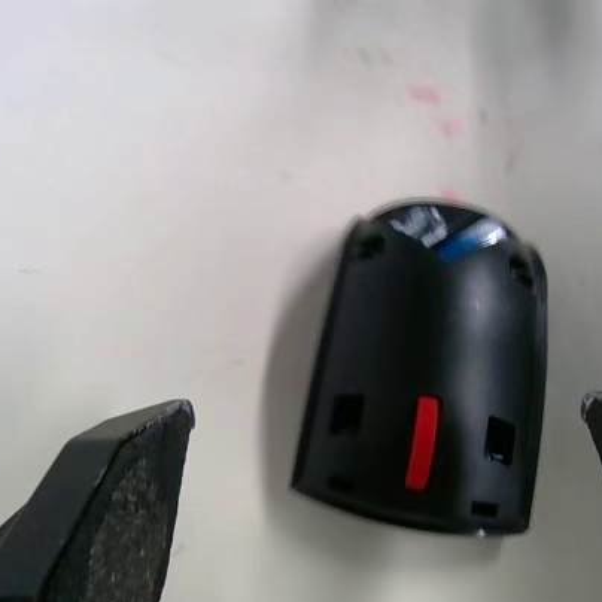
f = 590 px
[request] How far should the jaws open to grab the glossy black mouse cover?
[reply] 6.3 centimetres
[request] What's the range from the camera to the glossy black mouse cover?
[reply] 14.3 centimetres
